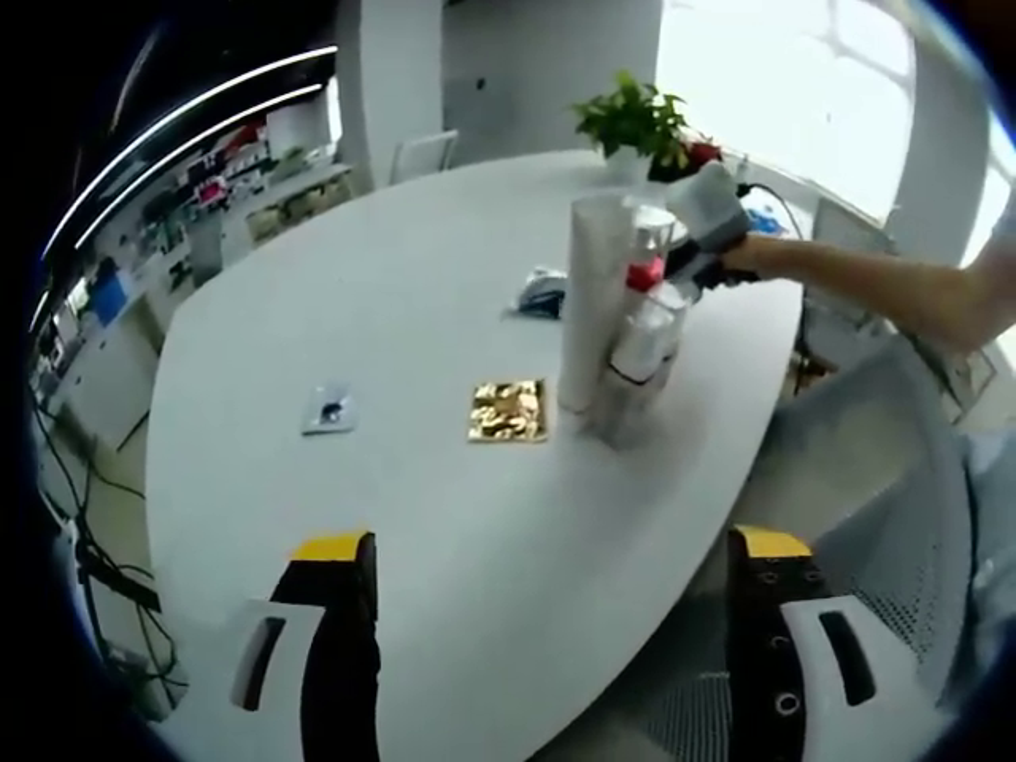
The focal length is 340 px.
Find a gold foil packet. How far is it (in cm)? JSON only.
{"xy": [508, 410], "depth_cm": 28.5}
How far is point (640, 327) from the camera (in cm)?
18.2
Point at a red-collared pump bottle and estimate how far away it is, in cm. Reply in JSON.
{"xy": [643, 273], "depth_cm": 20.0}
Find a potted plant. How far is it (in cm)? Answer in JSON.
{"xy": [635, 119], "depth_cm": 69.1}
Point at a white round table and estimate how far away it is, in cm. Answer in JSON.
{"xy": [397, 254], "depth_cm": 49.3}
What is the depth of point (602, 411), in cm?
24.0
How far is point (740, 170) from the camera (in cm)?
112.1
